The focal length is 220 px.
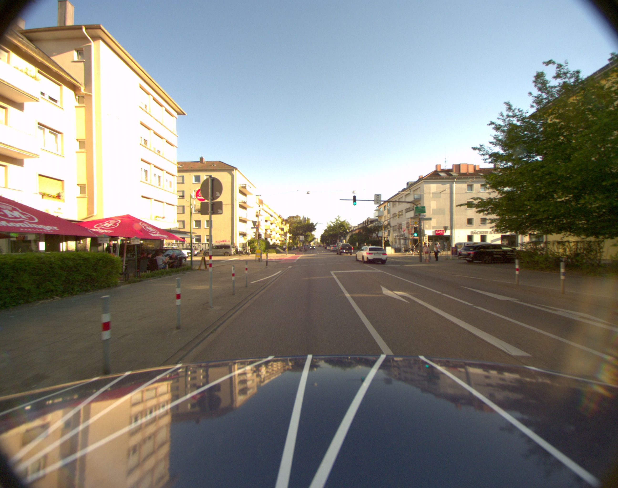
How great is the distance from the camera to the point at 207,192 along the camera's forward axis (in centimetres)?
520

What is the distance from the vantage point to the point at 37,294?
5.60 meters

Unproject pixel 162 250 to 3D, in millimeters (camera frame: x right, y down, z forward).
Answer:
(-11349, 299, 16608)

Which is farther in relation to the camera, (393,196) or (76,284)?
(393,196)

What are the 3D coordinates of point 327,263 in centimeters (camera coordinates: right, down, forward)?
(142, 147, 1818)

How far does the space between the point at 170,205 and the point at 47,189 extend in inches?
318

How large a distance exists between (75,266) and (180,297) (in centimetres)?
288

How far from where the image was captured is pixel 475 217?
35.9 m

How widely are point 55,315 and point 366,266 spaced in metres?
14.4

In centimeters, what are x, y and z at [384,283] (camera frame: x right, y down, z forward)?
(299, 150, 868)

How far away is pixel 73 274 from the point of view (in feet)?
20.3

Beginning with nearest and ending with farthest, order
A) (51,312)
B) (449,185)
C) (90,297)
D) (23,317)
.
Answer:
1. (23,317)
2. (51,312)
3. (90,297)
4. (449,185)

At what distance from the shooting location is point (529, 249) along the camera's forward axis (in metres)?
11.6

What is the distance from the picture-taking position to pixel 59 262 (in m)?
5.89

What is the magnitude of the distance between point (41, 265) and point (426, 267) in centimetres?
1716

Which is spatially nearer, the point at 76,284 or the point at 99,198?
the point at 76,284

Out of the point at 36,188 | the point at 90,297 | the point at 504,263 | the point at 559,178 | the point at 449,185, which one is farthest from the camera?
the point at 449,185

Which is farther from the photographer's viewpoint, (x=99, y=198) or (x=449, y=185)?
(x=449, y=185)

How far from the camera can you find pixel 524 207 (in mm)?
10699

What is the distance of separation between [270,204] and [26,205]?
66.2 m

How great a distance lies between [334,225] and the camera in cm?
6753

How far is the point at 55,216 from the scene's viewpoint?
9.83m

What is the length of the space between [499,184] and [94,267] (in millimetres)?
16894
